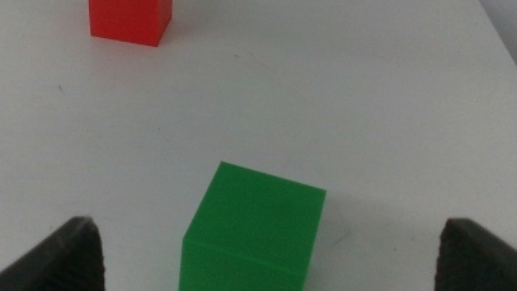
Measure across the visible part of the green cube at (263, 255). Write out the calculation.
Real span: about 5.1 cm
Edges: (186, 235), (308, 268)
Apparent span = sqrt((308 - 186)^2 + (268 - 235)^2) = 126 px
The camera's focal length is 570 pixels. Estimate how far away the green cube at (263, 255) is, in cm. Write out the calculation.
Depth = focal length * real span / apparent span = 570 * 5.1 / 126 = 23.1 cm
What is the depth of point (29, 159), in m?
0.328
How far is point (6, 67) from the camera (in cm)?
39.2
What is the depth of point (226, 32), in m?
0.476
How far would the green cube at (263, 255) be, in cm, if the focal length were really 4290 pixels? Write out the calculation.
Depth = focal length * real span / apparent span = 4290 * 5.1 / 126 = 173.6 cm
